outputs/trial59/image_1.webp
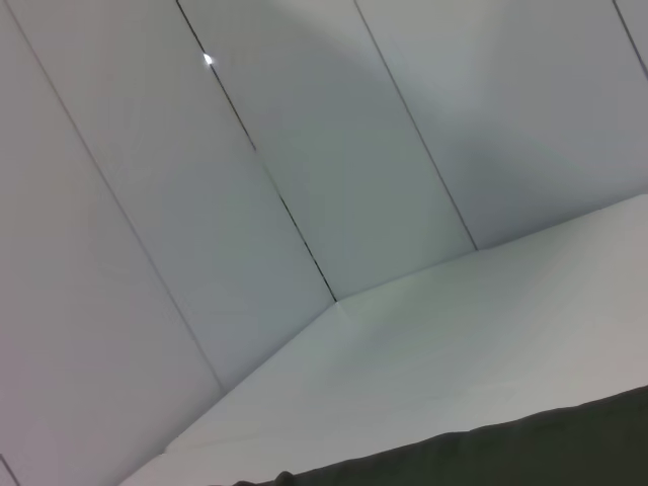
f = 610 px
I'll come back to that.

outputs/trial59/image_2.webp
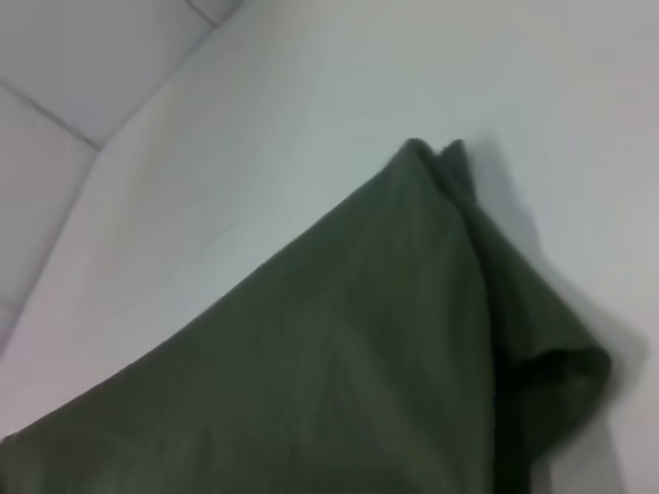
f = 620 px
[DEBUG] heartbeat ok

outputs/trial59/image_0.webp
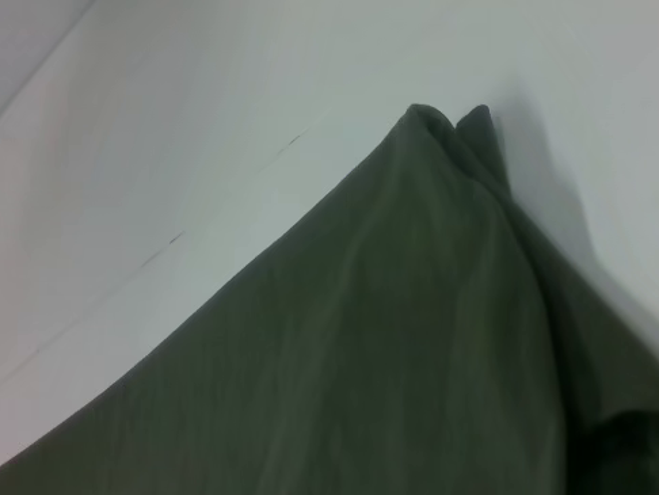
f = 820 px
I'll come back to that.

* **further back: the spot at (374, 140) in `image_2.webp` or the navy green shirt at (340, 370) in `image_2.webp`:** The spot at (374, 140) in `image_2.webp`.
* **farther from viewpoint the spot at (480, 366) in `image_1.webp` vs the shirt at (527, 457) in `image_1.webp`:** The spot at (480, 366) in `image_1.webp`.
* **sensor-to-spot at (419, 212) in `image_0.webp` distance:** 0.346m.
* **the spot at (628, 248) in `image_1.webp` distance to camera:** 0.833m.
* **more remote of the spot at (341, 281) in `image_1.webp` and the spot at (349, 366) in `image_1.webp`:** The spot at (341, 281) in `image_1.webp`.
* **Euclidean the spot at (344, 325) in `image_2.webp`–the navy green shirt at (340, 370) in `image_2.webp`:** 0.028m.
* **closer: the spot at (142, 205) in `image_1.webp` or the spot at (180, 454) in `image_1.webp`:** The spot at (180, 454) in `image_1.webp`.
